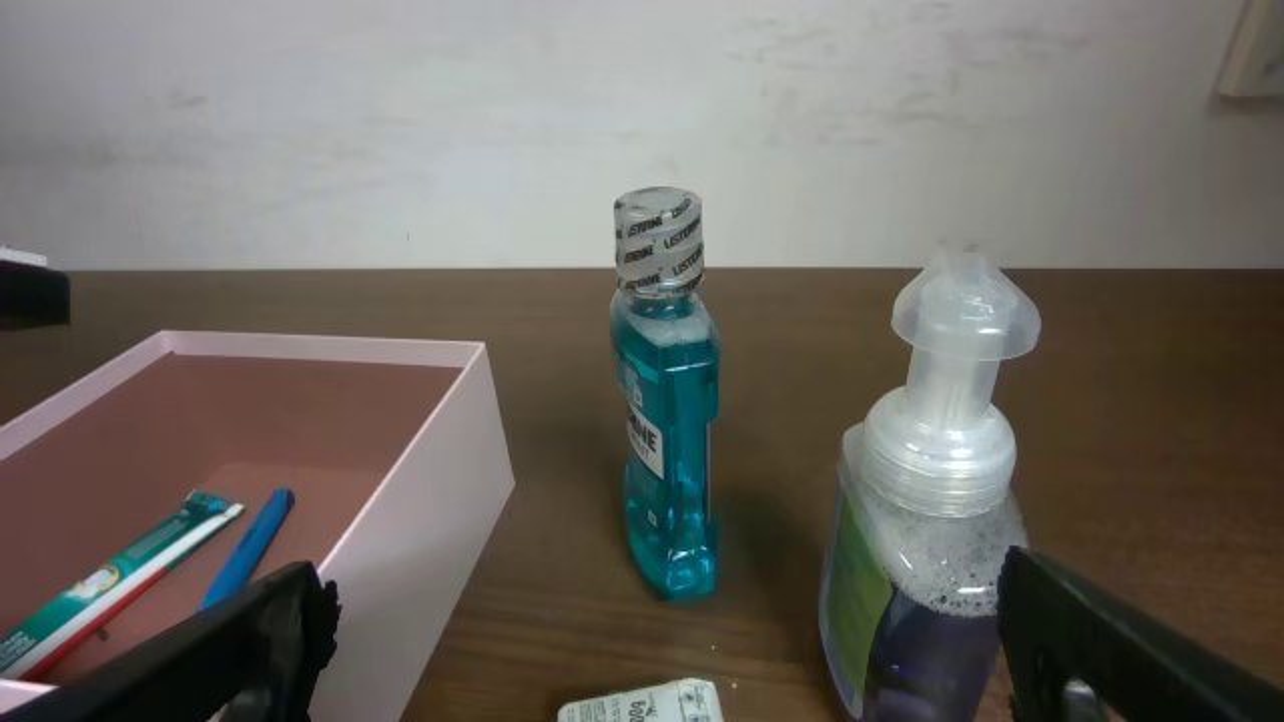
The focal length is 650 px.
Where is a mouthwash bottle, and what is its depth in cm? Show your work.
Position in the image: (663, 323)
Edge pixels: (626, 396), (716, 390)
Size in pixels = √((716 − 626)² + (396 − 390)²) = 90 px
Actual size ≈ 3.5 cm
Depth = focal length × actual size / size in pixels = 650 × 3.5 / 90 = 25.3 cm
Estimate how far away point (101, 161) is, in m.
0.66
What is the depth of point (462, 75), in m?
0.56
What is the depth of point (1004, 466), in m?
0.17
